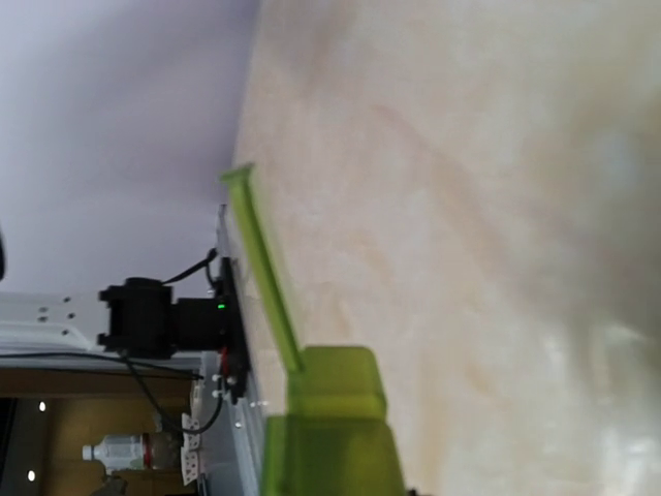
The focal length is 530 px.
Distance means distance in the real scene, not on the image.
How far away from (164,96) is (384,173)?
0.504m

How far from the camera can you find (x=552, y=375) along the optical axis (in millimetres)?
136

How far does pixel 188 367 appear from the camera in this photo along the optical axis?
88.6 centimetres

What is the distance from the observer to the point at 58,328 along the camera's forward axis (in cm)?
49.8

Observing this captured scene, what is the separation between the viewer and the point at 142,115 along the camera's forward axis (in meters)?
0.667

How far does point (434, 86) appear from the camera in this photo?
207 mm

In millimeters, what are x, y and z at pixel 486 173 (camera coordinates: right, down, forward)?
(54, -25, 172)

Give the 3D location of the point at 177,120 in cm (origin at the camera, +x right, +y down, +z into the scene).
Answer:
(-20.0, -17.3, 68.5)

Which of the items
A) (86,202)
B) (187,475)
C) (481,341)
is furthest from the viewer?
(187,475)

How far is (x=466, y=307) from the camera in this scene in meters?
0.178

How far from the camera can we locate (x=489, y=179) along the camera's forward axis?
17.0 cm

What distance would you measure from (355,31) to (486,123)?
0.152m

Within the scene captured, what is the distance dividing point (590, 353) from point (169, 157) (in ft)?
2.208

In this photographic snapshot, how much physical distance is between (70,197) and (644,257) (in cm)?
74.8

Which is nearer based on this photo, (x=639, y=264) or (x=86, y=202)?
(x=639, y=264)

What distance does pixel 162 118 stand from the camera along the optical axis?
678mm

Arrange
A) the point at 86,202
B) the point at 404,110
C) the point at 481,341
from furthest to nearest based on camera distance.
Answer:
the point at 86,202 → the point at 404,110 → the point at 481,341

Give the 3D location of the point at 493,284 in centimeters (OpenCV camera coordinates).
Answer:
(5.4, 1.2, 16.5)

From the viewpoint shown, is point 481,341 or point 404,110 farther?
point 404,110

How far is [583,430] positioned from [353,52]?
23.9 centimetres

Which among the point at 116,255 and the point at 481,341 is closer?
the point at 481,341

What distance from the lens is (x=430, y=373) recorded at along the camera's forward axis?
0.651 ft

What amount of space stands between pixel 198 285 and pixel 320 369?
0.760 metres
